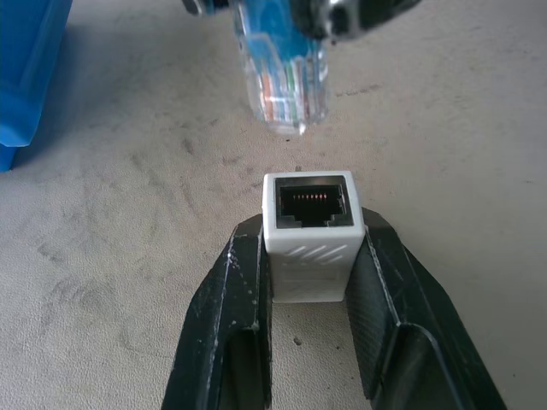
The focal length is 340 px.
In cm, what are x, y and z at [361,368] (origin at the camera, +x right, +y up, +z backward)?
(2.0, -3.7, -7.5)

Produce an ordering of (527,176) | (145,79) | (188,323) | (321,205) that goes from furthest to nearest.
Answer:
(145,79) > (527,176) > (321,205) > (188,323)

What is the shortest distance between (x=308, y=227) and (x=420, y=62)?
4.32 inches

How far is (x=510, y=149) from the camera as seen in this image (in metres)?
0.117

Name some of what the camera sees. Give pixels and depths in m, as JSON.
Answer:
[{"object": "small white boxy plastic coupler", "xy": [310, 235], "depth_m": 0.073}]

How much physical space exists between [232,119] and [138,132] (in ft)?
0.120

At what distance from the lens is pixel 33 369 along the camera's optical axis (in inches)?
3.39

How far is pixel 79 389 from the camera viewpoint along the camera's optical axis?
3.30 inches

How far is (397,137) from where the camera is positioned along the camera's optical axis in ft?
0.402

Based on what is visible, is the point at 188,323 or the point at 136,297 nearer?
the point at 188,323

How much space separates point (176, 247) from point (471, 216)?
0.092 meters

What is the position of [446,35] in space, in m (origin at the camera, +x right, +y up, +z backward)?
(0.078, 0.077, -0.150)

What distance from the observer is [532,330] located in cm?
8.6

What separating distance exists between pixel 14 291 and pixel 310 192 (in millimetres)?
91

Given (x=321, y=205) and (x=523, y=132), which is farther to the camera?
(x=523, y=132)

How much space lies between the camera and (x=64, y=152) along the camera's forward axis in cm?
12.6

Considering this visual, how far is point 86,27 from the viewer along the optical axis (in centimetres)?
16.7

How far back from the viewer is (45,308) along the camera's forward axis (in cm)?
9.5
